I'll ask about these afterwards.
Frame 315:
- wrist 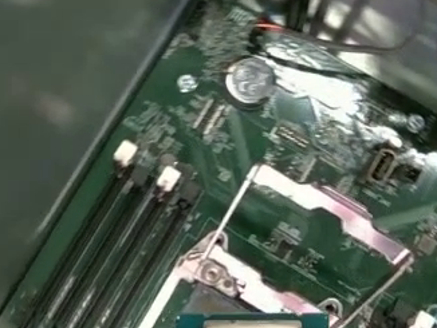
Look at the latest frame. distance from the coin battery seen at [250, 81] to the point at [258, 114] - 1.5 cm
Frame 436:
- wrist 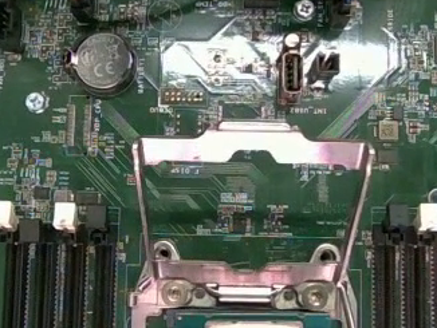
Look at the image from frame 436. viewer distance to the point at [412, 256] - 17.6 cm
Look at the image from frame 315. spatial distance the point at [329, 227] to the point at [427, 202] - 4.3 cm
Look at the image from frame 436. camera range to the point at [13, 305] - 17.8 cm
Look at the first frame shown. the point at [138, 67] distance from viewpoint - 22.5 cm
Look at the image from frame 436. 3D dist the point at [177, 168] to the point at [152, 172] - 0.9 cm
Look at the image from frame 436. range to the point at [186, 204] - 18.3 cm
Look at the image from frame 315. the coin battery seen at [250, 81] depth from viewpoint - 22.7 cm
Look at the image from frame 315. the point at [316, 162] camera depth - 22.9 cm
